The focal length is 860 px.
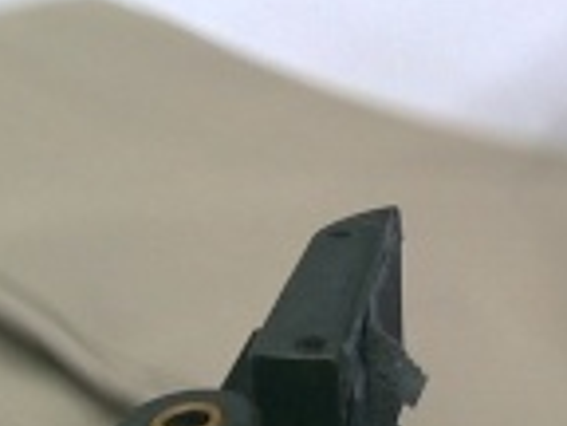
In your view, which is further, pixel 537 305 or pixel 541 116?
pixel 541 116

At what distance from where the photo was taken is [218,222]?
0.841 ft

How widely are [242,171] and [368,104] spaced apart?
7.0 centimetres

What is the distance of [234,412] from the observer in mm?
73

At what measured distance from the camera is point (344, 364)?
0.246 feet

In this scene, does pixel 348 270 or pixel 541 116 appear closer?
pixel 348 270

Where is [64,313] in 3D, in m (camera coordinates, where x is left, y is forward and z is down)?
(0.051, 0.221, 0.025)

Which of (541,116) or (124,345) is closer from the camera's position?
(124,345)

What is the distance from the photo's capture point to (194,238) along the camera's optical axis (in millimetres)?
249

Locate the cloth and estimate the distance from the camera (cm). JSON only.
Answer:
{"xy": [135, 309], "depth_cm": 22.4}

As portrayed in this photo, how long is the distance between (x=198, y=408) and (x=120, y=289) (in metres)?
0.159

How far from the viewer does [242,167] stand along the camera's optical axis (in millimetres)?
280

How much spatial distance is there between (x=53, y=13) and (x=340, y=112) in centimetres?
10.8

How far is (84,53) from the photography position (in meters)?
0.320

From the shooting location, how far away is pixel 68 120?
0.284m

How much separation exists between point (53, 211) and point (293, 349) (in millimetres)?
184

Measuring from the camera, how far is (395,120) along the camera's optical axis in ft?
1.052

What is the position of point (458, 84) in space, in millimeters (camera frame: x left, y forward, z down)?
(-73, 351, -53)
